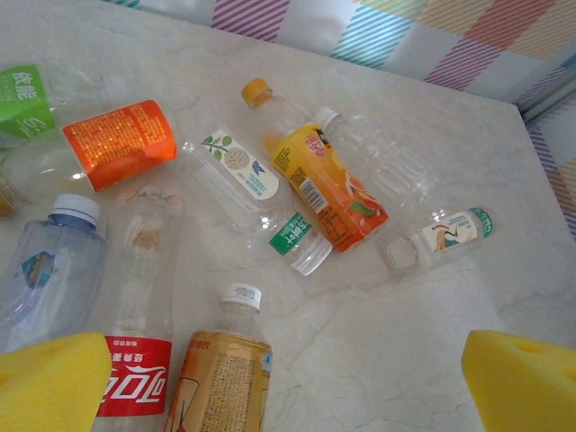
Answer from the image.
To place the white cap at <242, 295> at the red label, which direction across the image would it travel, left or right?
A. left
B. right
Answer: A.
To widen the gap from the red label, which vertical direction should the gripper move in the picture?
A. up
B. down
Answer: A.
